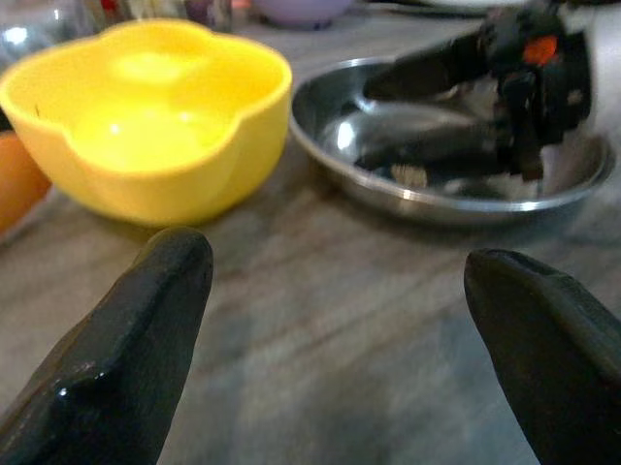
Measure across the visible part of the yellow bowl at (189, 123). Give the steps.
Actual size ≈ 9.6 cm
Opposite edges: (10, 123), (287, 123)
Size in pixels = 287 - 10 = 277 px
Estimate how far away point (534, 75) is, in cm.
16.7
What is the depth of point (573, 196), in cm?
16.0
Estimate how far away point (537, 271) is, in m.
0.078
